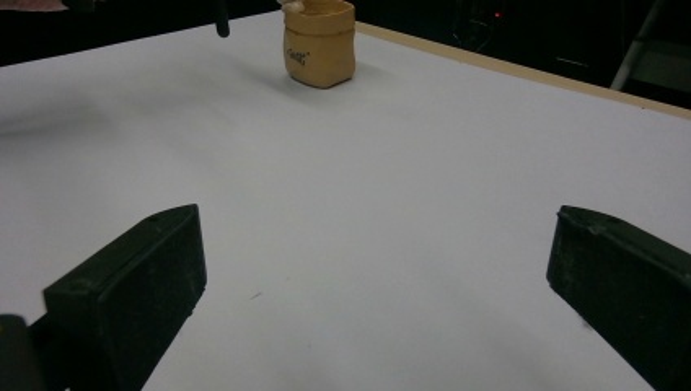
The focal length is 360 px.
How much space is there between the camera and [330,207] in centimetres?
24.3

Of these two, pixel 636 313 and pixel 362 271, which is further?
pixel 362 271

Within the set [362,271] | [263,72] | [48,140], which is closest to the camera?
[362,271]

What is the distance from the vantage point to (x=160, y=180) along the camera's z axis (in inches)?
10.68

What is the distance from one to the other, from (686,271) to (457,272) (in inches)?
5.51

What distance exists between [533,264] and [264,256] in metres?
0.156

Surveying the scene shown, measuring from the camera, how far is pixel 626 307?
0.071 meters

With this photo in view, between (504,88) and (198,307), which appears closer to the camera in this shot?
(198,307)

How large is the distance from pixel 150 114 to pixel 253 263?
238 mm

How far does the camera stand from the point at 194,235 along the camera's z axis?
3.35 inches

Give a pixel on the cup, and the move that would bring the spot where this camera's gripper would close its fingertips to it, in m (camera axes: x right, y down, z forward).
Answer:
(318,43), offset (-0.036, -0.162, 0.250)

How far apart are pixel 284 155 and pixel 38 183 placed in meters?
0.190

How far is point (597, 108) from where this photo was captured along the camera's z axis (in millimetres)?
342

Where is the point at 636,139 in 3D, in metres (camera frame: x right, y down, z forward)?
(0.247, -0.047, 0.298)

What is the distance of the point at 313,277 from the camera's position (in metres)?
0.199

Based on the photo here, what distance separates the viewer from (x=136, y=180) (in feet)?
0.896

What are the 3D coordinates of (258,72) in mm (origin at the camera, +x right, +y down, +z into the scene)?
(-106, -150, 435)

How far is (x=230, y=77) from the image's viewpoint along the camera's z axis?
0.427 metres
